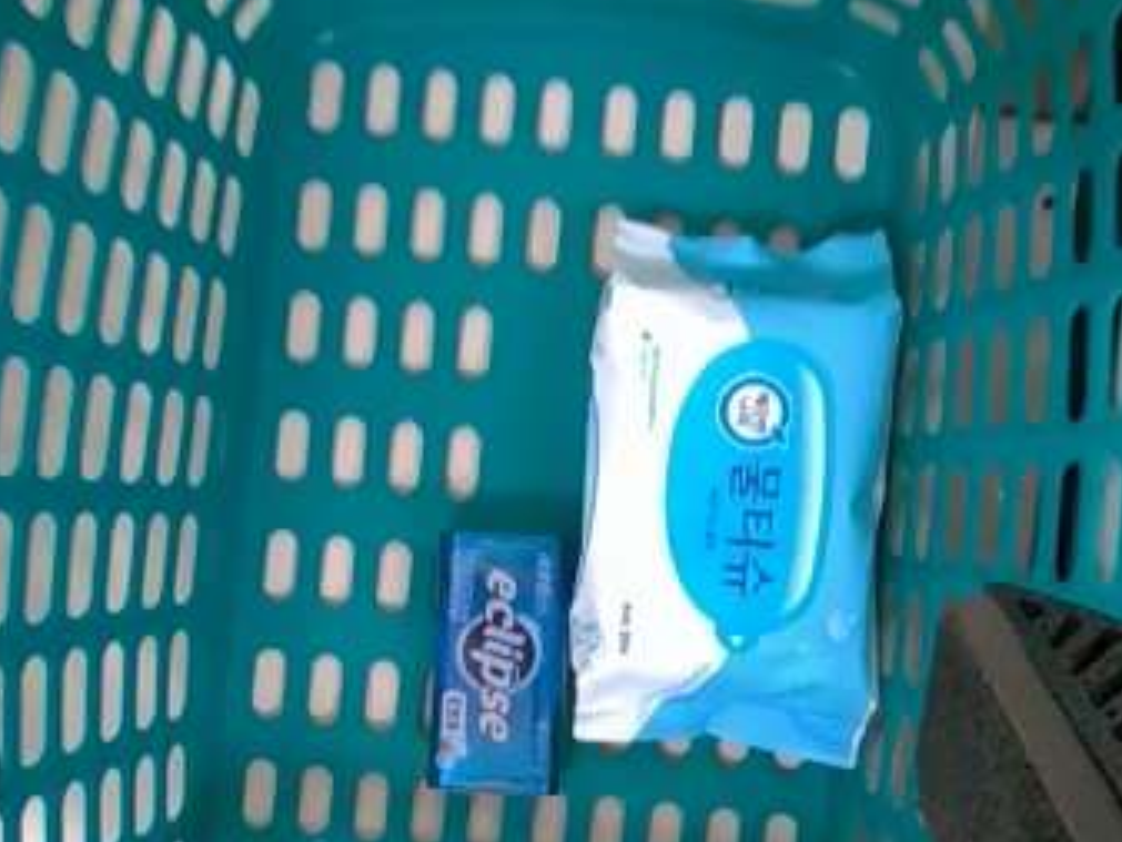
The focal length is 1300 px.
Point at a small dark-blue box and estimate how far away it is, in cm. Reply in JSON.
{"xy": [497, 680], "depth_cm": 38.1}
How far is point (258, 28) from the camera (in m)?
0.38
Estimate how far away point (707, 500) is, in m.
0.35
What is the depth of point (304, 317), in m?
0.41
